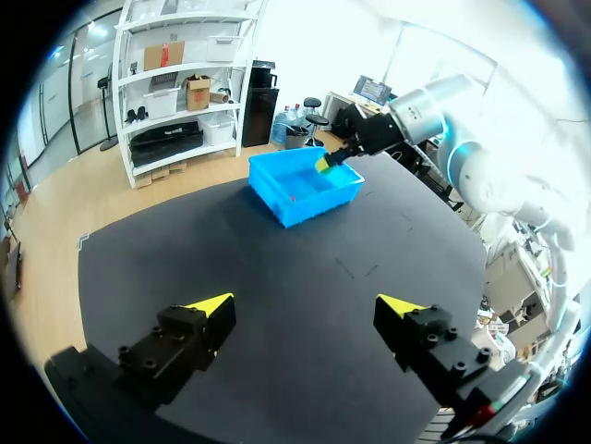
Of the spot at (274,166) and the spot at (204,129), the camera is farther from the spot at (204,129).
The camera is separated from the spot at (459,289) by 14.8 inches.
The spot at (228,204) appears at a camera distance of 15.2 inches.
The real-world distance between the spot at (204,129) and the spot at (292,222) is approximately 66.1 inches.
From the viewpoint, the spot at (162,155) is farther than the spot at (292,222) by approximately 35.2 inches.
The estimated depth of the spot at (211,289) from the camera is 10.3 inches.
